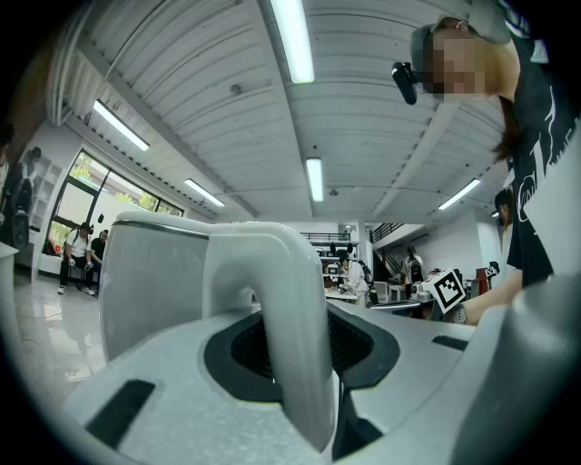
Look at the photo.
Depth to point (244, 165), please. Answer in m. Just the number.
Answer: 2.478
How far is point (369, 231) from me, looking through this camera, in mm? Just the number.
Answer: 6903
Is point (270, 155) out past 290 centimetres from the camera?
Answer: no
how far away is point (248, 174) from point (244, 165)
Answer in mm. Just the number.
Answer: 296
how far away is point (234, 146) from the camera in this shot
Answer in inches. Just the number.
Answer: 79.4
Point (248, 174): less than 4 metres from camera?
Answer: yes
